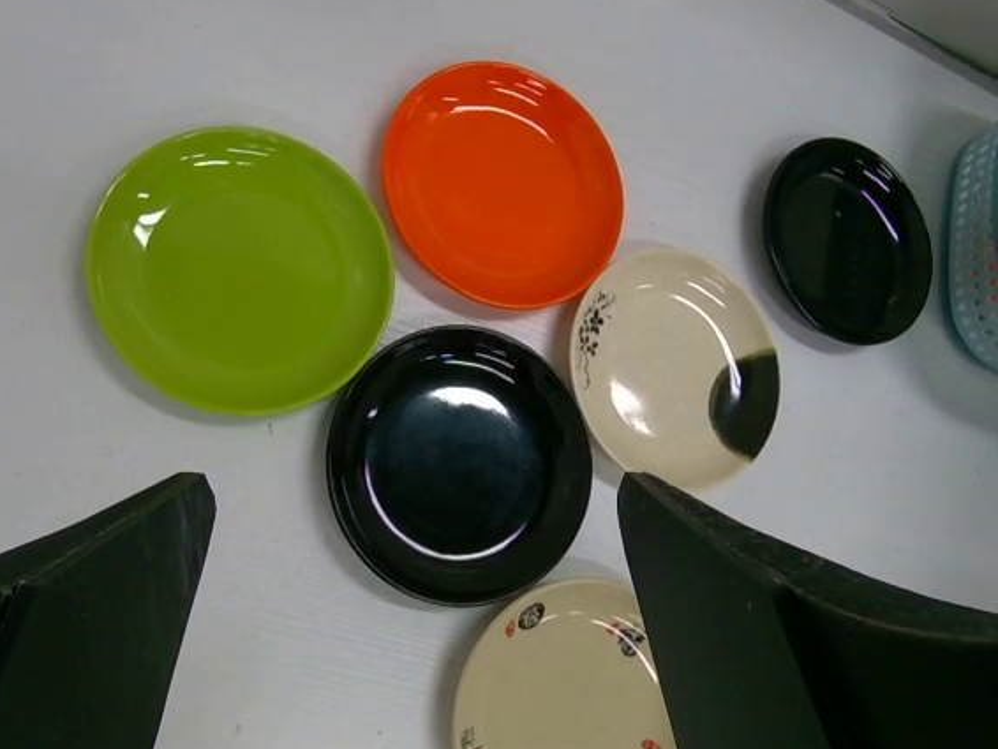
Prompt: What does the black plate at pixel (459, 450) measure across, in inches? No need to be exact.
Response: around 6 in

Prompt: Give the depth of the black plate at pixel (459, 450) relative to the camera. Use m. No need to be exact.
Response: around 0.38 m

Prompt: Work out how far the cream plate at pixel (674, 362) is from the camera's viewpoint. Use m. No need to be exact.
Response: around 0.43 m

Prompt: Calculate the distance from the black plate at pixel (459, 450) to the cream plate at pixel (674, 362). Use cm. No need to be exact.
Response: around 16 cm

